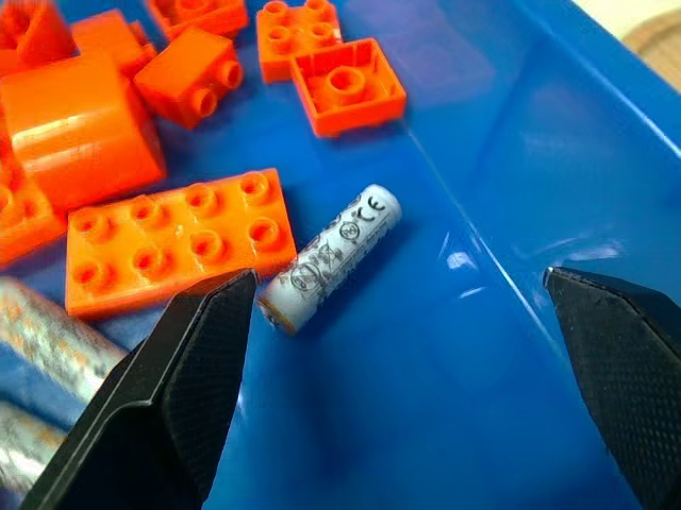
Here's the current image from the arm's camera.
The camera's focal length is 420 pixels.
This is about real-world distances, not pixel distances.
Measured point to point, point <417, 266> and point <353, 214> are 2.5 centimetres apart.
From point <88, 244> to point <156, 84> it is 6.0 centimetres.
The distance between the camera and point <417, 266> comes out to 12.3 centimetres.
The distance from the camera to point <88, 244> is 11.4 centimetres.
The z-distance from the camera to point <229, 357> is 8.0 centimetres.
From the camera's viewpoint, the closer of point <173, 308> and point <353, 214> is point <173, 308>.
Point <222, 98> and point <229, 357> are 11.3 centimetres apart.
